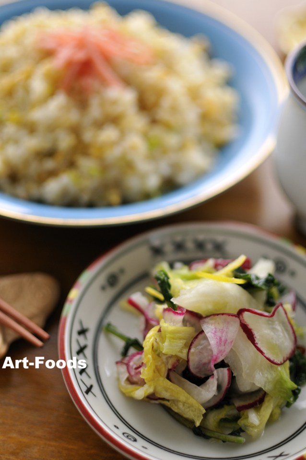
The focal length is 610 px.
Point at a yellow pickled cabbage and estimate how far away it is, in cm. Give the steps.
Position in the image: (164, 385)
Endpoints: (144, 341), (196, 426)
Size in the image = sqrt((196 - 144)**2 + (426 - 341)**2) = 100 px
Physical size ~ 4.8 cm
Distance from the camera = focal length * physical size / size in the image = 610 * 4.8 / 100 = 29.3 cm
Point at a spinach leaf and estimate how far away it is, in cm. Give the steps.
Position in the image: (262, 285)
Endpoints: (233, 271), (282, 294)
Size in the image = sqrt((282 - 233)**2 + (294 - 271)**2) = 54 px
Physical size ~ 2.8 cm
Distance from the camera = focal length * physical size / size in the image = 610 * 2.8 / 54 = 31.6 cm
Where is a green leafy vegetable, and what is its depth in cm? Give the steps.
Position in the image: (205, 431)
Endpoints: (164, 408), (242, 443)
Size in the image = sqrt((242 - 164)**2 + (443 - 408)**2) = 85 px
Physical size ~ 4.1 cm
Distance from the camera = focal length * physical size / size in the image = 610 * 4.1 / 85 = 29.4 cm
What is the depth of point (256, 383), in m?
0.28
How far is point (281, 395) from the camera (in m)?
0.29
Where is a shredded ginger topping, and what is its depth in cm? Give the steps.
Position in the image: (92, 55)
Endpoints: (38, 45), (151, 57)
Size in the image = sqrt((151 - 38)**2 + (57 - 45)**2) = 114 px
Physical size ~ 8.0 cm
Distance from the camera = focal length * physical size / size in the image = 610 * 8.0 / 114 = 42.8 cm
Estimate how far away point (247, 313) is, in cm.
29.2
